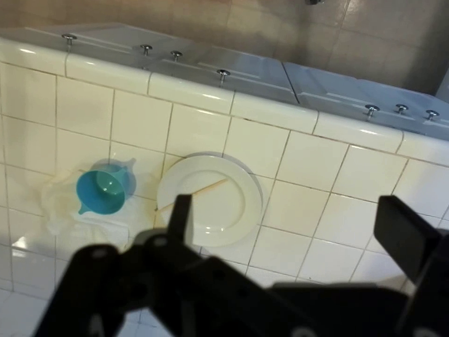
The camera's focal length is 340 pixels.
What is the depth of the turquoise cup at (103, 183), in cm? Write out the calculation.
Actual size: about 10.1 cm
Opposite edges: (103, 164), (103, 214)
Size in pixels = 214 - 164 = 50 px
Distance from the camera = focal length * actual size / size in pixels = 340 * 10.1 / 50 = 68.7 cm
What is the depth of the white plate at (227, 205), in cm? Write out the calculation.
Actual size: about 20.7 cm
Opposite edges: (176, 163), (246, 234)
Size in pixels = sqrt((246 - 176)^2 + (234 - 163)^2) = 100 px
Distance from the camera = focal length * actual size / size in pixels = 340 * 20.7 / 100 = 70.4 cm
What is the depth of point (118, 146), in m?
0.685
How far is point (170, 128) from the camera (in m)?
0.655
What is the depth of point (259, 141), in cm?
64.6
